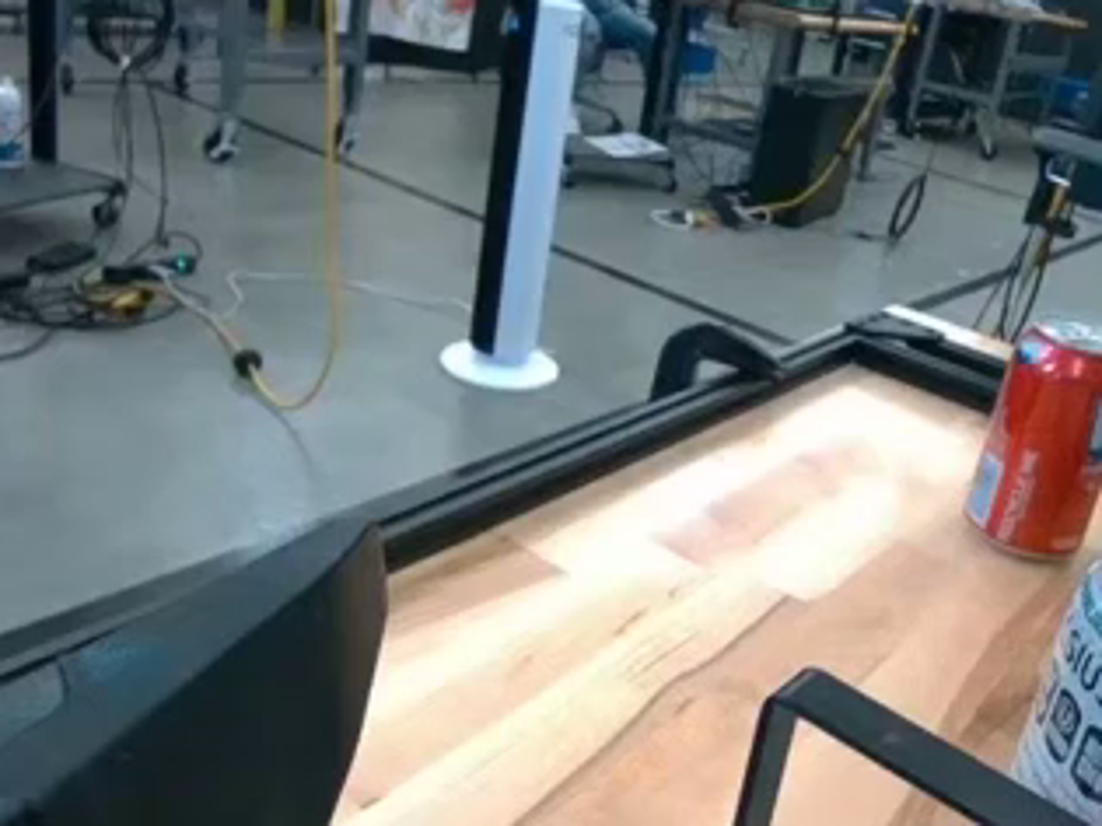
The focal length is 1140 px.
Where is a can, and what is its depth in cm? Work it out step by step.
Pixel: (1068, 379)
Endpoints: (1014, 552), (1089, 327)
Size in the image = sqrt((1089 - 1014)^2 + (552 - 327)^2) = 237 px
Physical size ≈ 12.9 cm
Depth = focal length * physical size / size in the image = 1140 * 12.9 / 237 = 62.1 cm
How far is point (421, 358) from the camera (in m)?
2.588
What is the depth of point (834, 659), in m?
0.491
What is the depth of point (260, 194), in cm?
349.8
